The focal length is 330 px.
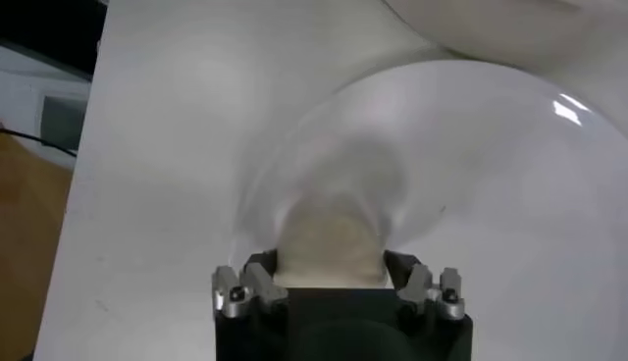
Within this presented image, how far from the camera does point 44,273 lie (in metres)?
0.97

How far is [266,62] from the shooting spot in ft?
0.86

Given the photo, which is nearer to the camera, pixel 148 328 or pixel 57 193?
pixel 148 328

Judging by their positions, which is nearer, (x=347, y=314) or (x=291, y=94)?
(x=347, y=314)

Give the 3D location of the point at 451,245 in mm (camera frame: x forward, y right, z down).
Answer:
(245, 101, 46)

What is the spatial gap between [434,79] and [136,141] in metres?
0.23

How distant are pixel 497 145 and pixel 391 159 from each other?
8.2 centimetres

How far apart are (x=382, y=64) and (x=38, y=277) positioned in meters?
1.19

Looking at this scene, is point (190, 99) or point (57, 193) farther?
point (57, 193)

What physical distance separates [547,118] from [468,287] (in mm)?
139

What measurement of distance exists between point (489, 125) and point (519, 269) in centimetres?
11.0

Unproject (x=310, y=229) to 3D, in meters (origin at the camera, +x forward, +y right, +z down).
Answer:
(0.246, -0.005, 0.034)

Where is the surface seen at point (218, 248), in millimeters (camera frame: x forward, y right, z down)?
(249, -76, 49)

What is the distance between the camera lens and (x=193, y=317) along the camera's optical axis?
0.803 ft

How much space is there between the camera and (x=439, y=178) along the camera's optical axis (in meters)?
0.25

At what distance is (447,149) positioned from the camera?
0.25 metres

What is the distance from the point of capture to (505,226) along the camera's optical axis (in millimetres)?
245

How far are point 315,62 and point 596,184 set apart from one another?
23.1 centimetres

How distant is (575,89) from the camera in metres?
0.25

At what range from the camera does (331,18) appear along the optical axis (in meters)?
0.27

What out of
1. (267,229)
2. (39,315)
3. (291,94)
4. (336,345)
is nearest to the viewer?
(336,345)

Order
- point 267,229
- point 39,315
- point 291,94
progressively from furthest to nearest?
point 39,315, point 291,94, point 267,229

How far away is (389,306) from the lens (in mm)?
150
